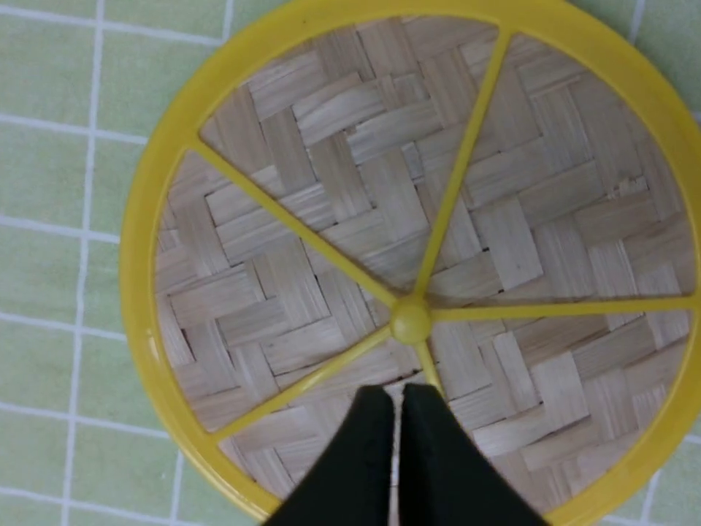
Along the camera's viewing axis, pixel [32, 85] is 25 centimeters out.
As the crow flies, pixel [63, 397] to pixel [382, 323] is 14 centimeters.
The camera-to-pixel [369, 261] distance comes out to 24 centimeters.
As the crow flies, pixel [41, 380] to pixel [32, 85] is 12 centimeters.
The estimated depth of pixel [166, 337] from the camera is 26 centimeters.
